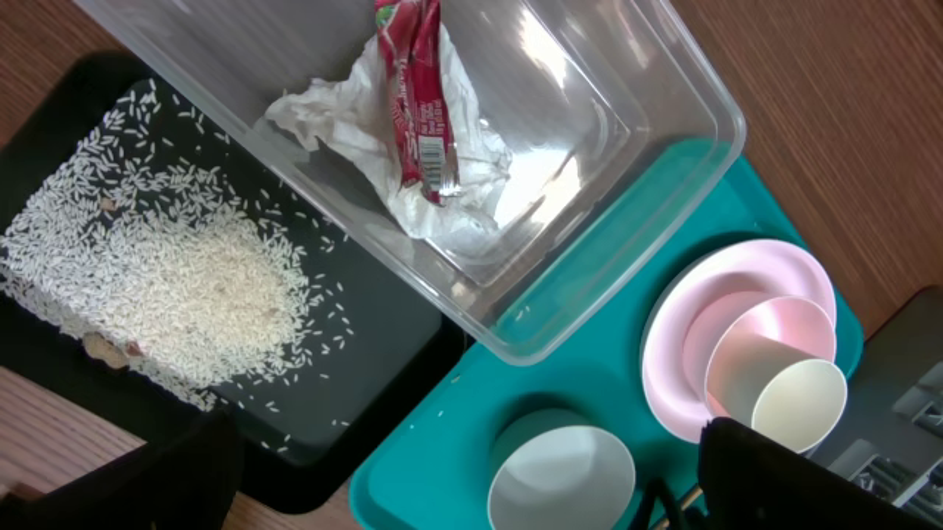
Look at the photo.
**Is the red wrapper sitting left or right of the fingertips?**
Left

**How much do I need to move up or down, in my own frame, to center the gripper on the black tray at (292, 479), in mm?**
230 millimetres down

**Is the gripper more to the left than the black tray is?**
No

